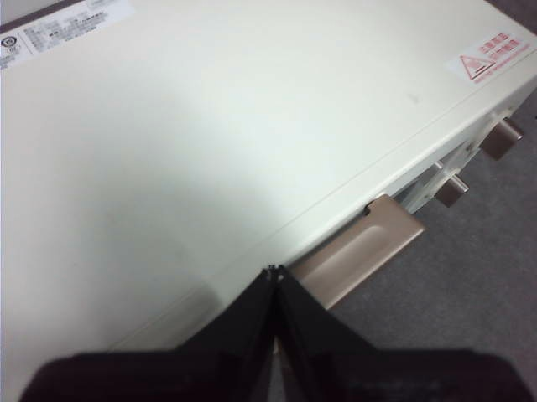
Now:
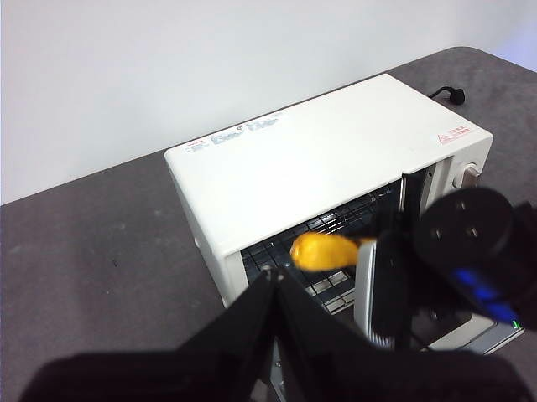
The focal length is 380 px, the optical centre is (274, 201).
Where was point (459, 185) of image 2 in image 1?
[476, 149]
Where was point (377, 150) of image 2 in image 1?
[337, 101]
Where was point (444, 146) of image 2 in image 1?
[477, 89]
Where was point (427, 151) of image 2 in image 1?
[444, 101]
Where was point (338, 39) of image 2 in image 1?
out of view
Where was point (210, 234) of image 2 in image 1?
out of view
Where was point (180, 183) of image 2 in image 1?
out of view
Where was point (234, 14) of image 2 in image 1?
out of view
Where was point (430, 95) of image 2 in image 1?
out of view
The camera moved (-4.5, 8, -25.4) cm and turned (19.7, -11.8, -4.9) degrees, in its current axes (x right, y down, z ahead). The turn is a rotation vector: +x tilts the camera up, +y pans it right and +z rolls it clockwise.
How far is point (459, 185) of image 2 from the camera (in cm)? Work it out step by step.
Match in image 1: (476, 149)
Lens distortion: small
Corrected for the turn = (476, 149) rotated by (-19.7, 11.8, 4.9) degrees = (596, 308)
Parallax in x = 596 − 459 = 137 px
Pixels from centre = 596 − 274 = 322 px
Depth = (focal length × move right − pixels from centre × move ahead) / parallax = (380 × (-4.5) − 322 × (-25.4)) / 137 = (-1710 − (-8178.8)) / 137 = 6468.8 / 137 = 47.2 cm
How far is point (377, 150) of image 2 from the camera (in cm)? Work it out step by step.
Match in image 1: (337, 101)
Lens distortion: small
Corrected for the turn = (337, 101) rotated by (-19.7, 11.8, 4.9) degrees = (422, 242)
Parallax in y = 242 − 150 = 92 px
Pixels from centre = 242 − 201 = 41 px
Depth = (focal length × move down − pixels from centre × move ahead) / parallax = (380 × 8 − 41 × (-25.4)) / 92 = (3040 − (-1041.4)) / 92 = 4081.4 / 92 = 44.4 cm
